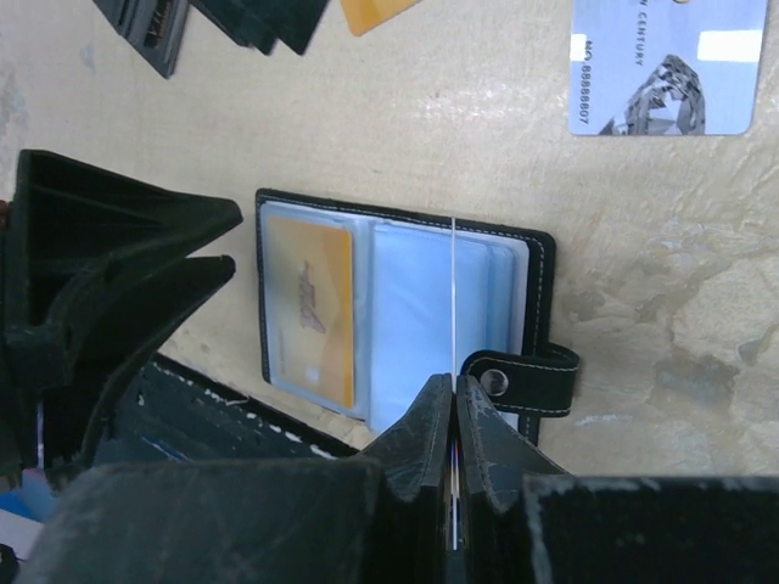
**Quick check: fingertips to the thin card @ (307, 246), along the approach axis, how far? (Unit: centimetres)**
9.9 centimetres along the approach axis.

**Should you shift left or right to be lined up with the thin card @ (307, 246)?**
Should be left.

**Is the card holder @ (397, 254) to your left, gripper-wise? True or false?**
True.

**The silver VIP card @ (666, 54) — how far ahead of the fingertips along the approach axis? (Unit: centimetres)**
Approx. 7.6 centimetres.

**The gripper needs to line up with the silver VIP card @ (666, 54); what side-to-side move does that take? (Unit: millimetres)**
Should be 62 millimetres to the right.

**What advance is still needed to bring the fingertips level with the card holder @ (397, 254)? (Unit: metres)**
The card holder @ (397, 254) is 0.077 metres ahead.

